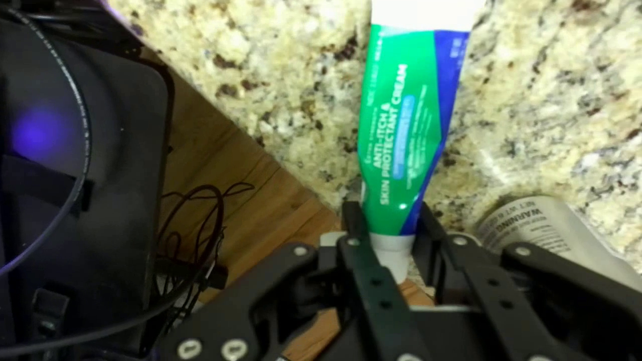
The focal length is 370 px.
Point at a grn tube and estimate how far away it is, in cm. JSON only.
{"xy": [420, 30], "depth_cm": 12.3}
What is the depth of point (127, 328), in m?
0.382
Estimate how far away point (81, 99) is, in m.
0.268
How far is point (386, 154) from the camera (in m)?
0.142
